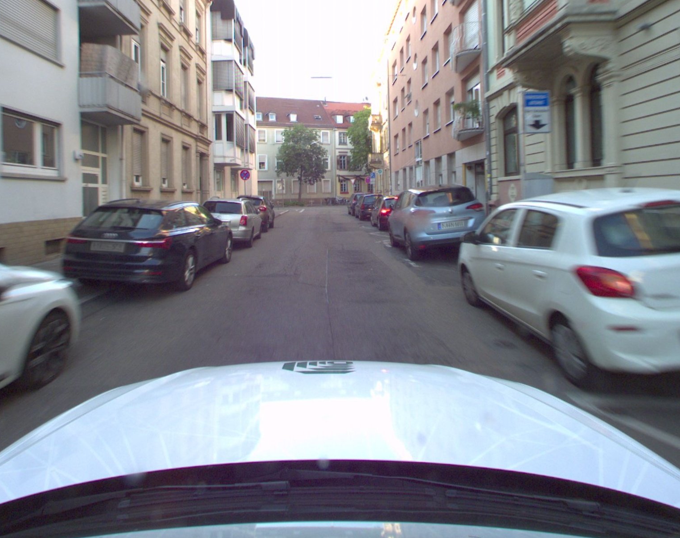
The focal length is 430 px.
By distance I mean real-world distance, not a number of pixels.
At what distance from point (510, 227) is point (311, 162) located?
180ft

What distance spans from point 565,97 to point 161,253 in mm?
9814

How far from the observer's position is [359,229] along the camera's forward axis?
1843 centimetres

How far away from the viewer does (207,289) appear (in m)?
7.15

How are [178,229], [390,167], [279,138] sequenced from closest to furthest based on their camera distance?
[178,229], [390,167], [279,138]

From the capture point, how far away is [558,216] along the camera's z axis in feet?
12.8

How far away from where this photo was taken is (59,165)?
965cm

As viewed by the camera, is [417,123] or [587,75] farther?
[417,123]

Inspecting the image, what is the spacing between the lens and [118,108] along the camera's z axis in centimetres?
1074

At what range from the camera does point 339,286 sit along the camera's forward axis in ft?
23.8

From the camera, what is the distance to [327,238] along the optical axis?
49.2 feet

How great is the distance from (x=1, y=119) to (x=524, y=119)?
31.9ft

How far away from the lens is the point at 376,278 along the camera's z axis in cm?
784

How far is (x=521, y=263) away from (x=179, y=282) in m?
5.16

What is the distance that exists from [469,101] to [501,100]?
4.76ft

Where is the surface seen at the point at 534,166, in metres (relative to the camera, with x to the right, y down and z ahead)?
(5.26, -2.78, 11.87)

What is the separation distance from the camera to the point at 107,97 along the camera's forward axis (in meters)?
10.1

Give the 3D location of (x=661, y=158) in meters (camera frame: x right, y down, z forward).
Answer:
(5.44, -1.89, 7.52)

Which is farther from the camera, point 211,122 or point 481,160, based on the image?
point 211,122

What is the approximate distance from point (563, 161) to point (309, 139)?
50538 mm

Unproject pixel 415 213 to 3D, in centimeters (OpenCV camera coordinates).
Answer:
(165, -123, 973)

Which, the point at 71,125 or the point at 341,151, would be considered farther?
the point at 341,151

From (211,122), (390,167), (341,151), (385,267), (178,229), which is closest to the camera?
(178,229)
